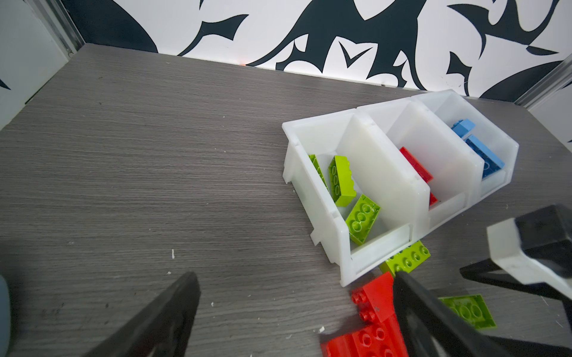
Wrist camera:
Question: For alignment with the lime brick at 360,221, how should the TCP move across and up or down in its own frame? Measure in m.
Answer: right 0.093, down 0.090

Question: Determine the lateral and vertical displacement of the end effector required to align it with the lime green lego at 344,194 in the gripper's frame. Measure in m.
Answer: right 0.071, down 0.058

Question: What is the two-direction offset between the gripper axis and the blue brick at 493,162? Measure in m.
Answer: right 0.321, down 0.045

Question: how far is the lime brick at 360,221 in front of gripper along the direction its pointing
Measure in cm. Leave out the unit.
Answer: 14.9

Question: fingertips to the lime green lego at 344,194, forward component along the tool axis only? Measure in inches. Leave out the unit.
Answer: 6.4

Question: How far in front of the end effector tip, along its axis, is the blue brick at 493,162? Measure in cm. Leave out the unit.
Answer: 22.3

